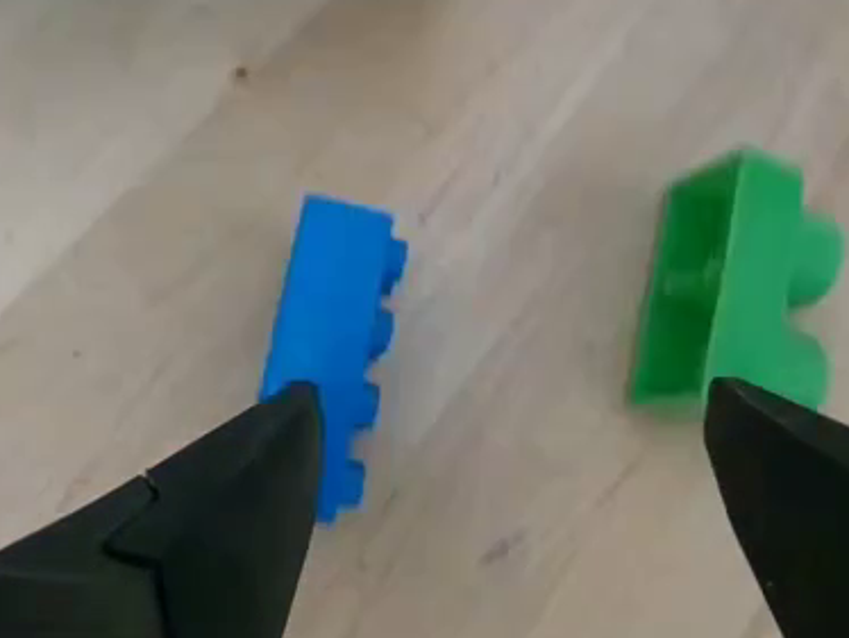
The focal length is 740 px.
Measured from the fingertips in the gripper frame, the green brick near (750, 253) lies 6 centimetres to the right, 0 centimetres up and 7 centimetres forward.
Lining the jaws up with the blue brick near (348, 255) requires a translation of 3 centimetres to the left and 1 centimetre up.
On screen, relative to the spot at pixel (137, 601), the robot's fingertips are higher.
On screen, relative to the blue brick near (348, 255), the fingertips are lower.
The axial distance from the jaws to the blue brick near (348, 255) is 5 centimetres.
